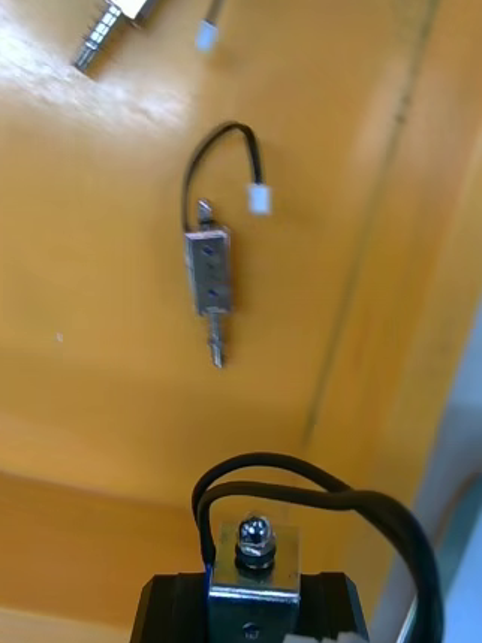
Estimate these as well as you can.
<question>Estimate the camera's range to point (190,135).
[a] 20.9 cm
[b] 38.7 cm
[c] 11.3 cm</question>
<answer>[a]</answer>
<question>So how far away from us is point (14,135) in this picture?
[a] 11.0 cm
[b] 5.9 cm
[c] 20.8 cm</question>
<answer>[c]</answer>
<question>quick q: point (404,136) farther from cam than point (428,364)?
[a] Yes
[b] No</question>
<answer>[a]</answer>
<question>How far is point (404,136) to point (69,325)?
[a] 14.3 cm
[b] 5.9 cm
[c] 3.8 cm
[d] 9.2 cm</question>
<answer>[a]</answer>
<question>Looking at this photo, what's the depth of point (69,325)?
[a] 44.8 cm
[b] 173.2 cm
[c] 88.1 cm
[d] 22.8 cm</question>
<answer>[d]</answer>
